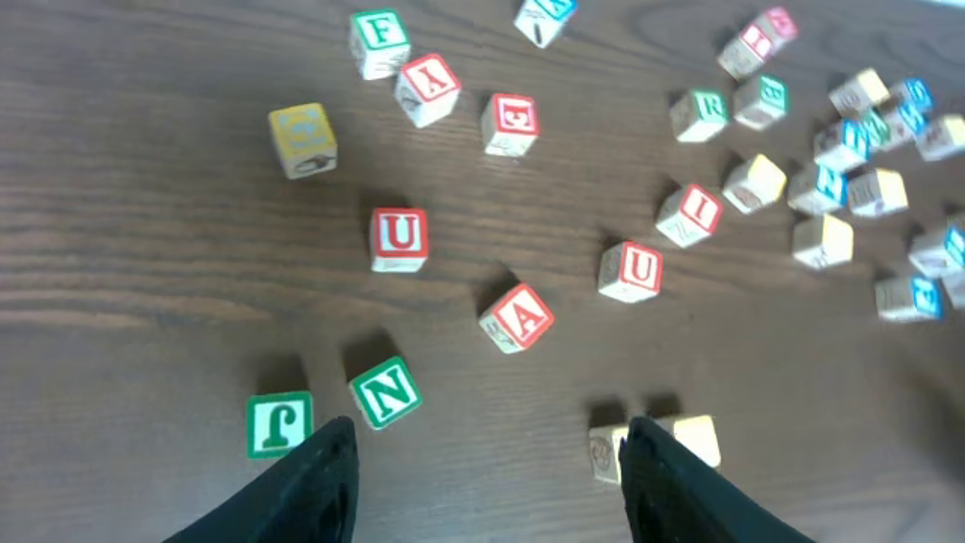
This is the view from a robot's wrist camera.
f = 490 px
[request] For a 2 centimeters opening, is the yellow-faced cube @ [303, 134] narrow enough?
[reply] No
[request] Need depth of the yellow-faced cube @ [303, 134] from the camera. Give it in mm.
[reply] Approximately 282 millimeters
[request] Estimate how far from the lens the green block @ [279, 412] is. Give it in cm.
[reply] Approximately 24.0 centimeters
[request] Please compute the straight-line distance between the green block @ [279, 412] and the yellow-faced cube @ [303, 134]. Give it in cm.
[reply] Approximately 15.4 centimeters
